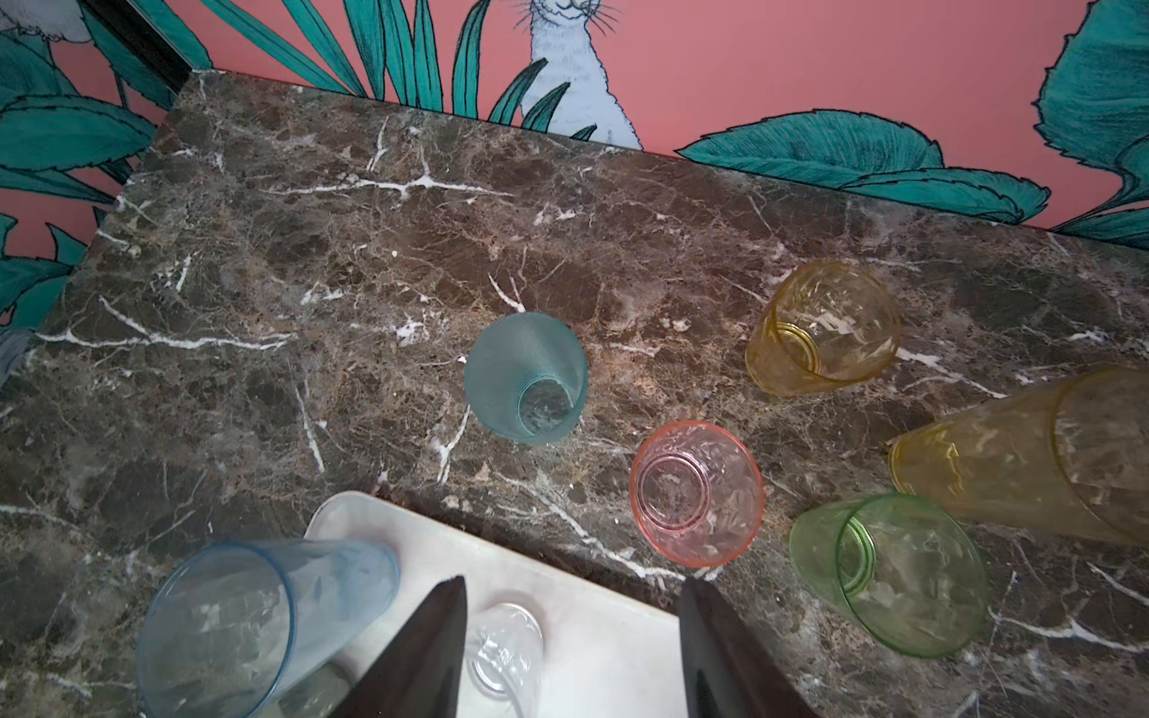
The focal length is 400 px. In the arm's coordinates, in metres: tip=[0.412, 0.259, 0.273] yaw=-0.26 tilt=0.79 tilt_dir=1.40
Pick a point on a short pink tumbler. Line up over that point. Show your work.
Short pink tumbler: pixel (696, 482)
Spot straight below the gripper: (593, 538)
Gap right in the image ≈ 0.087 m
Gap up in the image ≈ 0.041 m
Image right, in the arm's axes = (cos(yaw), sin(yaw)) = (cos(-0.26), sin(-0.26)) = (0.966, -0.257)
Image up, in the arm's axes = (-sin(yaw), cos(yaw)) = (0.257, 0.966)
Move = gap right × image right + gap up × image up = 0.087 × (0.966, -0.257) + 0.041 × (0.257, 0.966) = (0.095, 0.017) m
New position = tip + move = (0.412, 0.259) + (0.095, 0.017) = (0.507, 0.276) m
Length of the move = √(0.095² + 0.017²) = 0.097 m
Lined up already (within 0.02 m)? 0.097 ≥ 0.02, so no
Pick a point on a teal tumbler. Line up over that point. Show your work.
Teal tumbler: pixel (524, 375)
Spot straight below the gripper: (593, 538)
Gap right in the image ≈ -0.039 m
Gap up in the image ≈ 0.096 m
Image right, in the arm's axes = (cos(yaw), sin(yaw)) = (cos(-0.26), sin(-0.26)) = (0.966, -0.257)
Image up, in the arm's axes = (-sin(yaw), cos(yaw)) = (0.257, 0.966)
Move = gap right × image right + gap up × image up = -0.039 × (0.966, -0.257) + 0.096 × (0.257, 0.966) = (-0.013, 0.103) m
New position = tip + move = (0.412, 0.259) + (-0.013, 0.103) = (0.399, 0.362) m
Length of the move = √((-0.013)² + 0.103²) = 0.104 m
Lined up already (within 0.02 m)? 0.104 ≥ 0.02, so no
